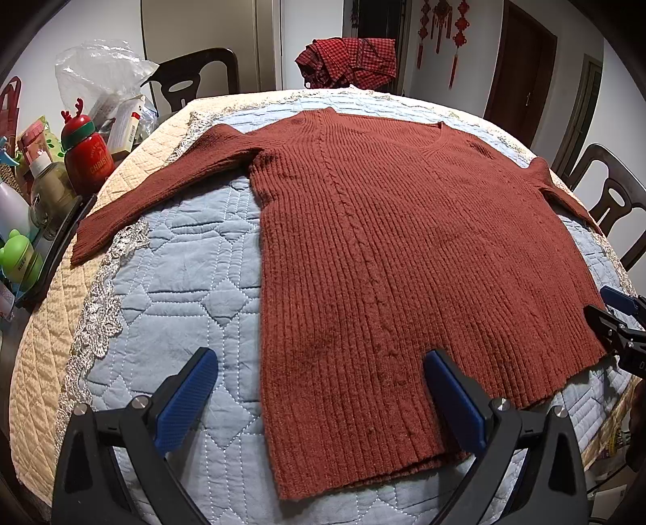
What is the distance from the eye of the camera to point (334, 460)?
7.6cm

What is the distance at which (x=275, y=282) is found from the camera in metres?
0.126

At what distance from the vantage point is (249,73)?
0.787 m

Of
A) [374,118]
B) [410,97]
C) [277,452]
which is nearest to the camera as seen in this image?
[277,452]

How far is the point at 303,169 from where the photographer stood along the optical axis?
0.636 feet

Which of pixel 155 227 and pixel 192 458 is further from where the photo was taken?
pixel 155 227

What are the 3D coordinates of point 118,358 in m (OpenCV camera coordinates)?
(-0.112, 0.045, 0.100)

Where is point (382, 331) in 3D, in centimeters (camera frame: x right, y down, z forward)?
(3.0, 2.5, 11.1)

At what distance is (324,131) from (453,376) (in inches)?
10.85

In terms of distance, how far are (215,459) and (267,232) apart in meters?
0.126

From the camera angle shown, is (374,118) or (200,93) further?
(200,93)

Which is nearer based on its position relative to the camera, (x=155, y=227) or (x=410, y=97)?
(x=155, y=227)

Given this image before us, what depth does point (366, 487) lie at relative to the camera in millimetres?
73

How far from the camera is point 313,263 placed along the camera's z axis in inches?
5.27

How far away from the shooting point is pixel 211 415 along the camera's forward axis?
9.1cm

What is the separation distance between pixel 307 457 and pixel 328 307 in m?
0.069

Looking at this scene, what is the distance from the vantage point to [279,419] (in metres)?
0.085

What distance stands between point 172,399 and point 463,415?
10.3cm

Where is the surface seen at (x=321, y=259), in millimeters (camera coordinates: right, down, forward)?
(1, -10, 136)

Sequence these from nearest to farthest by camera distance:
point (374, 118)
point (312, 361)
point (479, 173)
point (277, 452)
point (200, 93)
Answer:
point (277, 452) → point (312, 361) → point (479, 173) → point (374, 118) → point (200, 93)

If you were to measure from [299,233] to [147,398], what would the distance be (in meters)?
0.118

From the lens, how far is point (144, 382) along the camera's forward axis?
95mm

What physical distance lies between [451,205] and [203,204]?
201mm
